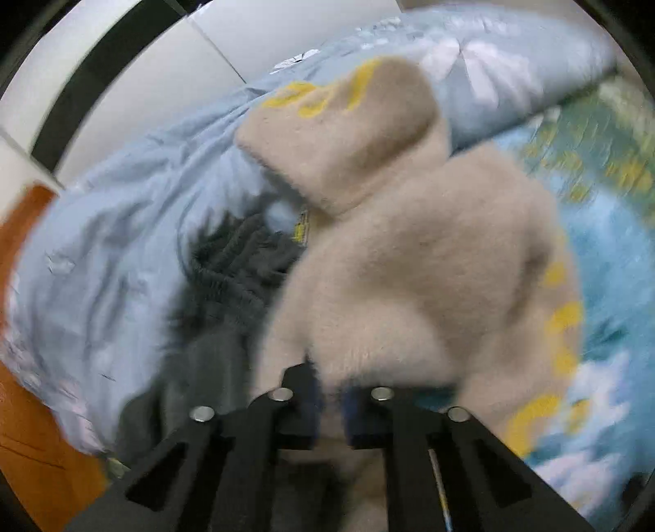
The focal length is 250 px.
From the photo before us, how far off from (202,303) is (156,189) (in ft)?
0.74

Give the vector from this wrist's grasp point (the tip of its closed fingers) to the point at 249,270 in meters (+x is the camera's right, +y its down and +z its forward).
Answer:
(-0.063, -0.044, 0.071)

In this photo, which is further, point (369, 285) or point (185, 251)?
point (185, 251)

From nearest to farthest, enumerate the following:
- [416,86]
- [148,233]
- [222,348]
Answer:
[416,86] → [222,348] → [148,233]

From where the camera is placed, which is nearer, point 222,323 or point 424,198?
point 424,198

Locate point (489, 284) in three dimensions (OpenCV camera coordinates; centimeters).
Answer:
(6.7, 0.1, 8.8)

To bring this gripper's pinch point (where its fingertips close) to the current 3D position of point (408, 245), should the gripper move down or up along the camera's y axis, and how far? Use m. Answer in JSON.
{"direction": "up", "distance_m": 0.048}

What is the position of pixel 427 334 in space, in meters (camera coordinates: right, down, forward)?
(0.039, 0.020, 0.090)

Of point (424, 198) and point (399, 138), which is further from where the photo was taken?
point (399, 138)

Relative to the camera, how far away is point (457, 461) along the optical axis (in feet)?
0.16

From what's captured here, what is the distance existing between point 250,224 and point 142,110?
114.4 cm

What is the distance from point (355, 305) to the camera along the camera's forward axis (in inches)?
3.71

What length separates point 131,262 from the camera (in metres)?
0.24

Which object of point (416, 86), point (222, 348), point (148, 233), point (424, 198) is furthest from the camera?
point (148, 233)

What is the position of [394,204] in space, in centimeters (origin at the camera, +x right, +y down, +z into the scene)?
(2.7, -3.0, 9.3)

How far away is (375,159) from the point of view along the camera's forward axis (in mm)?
125

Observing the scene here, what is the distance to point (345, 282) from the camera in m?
0.09

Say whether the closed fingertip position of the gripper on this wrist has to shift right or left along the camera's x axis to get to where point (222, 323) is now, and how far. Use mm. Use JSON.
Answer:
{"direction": "left", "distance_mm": 82}

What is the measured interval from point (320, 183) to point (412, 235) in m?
0.06

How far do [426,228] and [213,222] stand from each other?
0.18 metres

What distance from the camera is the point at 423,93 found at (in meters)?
0.12

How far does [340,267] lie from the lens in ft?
0.31

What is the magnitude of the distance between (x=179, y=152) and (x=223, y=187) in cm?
22.1

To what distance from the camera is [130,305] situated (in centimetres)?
22.4

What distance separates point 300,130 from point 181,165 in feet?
0.83

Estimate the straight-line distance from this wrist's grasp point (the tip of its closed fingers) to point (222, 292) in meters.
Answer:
0.11

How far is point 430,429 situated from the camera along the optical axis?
0.196 ft
